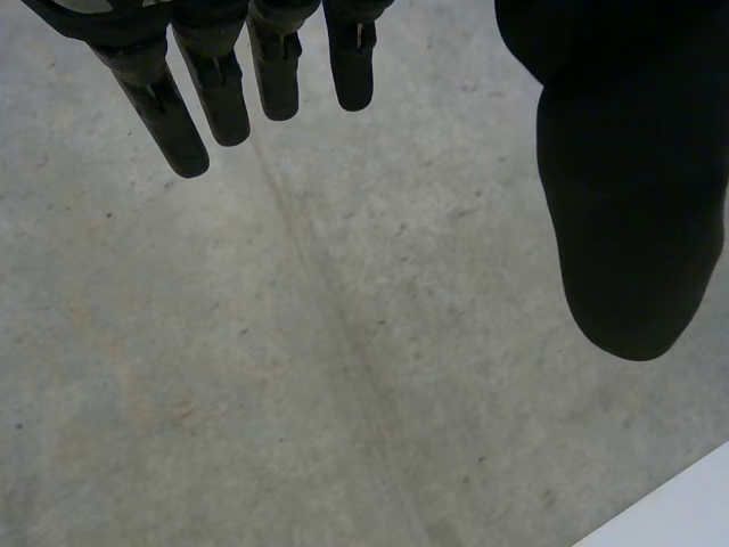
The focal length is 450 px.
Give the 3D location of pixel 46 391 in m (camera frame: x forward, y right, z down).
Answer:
(0.610, -0.440, 0.157)

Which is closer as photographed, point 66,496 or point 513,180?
point 66,496

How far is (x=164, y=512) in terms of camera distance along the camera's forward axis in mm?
581

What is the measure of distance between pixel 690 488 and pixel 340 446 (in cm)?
54.8

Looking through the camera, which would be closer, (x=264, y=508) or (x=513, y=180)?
(x=264, y=508)

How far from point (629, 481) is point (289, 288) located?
0.643 m

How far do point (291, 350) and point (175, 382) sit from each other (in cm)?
17.1

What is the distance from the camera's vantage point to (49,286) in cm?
66.2

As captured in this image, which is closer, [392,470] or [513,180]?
[392,470]

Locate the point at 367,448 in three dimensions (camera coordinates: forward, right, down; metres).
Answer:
(0.665, 0.003, 0.255)

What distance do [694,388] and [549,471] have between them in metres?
0.353

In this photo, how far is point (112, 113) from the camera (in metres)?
0.785

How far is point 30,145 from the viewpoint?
0.739 m

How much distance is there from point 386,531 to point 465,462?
0.156 meters

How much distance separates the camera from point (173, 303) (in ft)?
2.262

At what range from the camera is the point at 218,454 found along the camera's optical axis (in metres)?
0.620

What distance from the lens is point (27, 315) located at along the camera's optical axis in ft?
2.103

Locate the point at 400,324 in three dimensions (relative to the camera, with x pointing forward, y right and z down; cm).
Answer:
(74.9, 5.8, 7.8)

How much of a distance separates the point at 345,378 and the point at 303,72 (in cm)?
61.4

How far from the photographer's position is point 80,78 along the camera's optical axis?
796mm

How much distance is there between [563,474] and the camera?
2.333 ft
